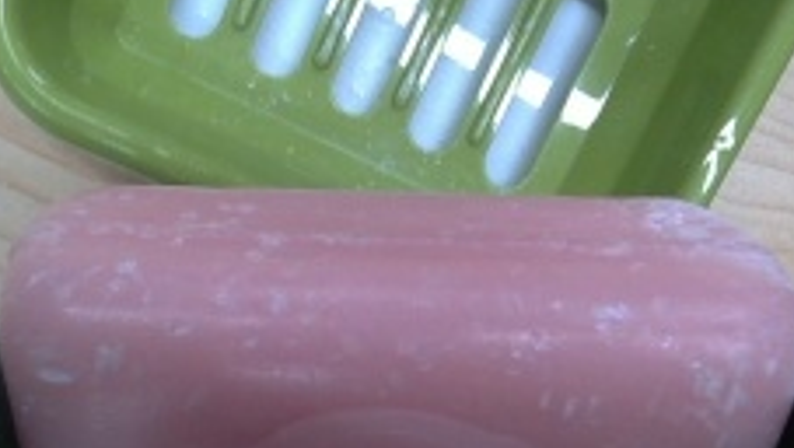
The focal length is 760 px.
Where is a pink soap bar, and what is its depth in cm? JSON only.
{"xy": [403, 411], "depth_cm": 6.7}
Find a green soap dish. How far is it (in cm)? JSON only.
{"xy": [449, 47], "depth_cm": 15.2}
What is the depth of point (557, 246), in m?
0.07
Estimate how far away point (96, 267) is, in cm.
6.6
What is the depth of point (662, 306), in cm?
6.4
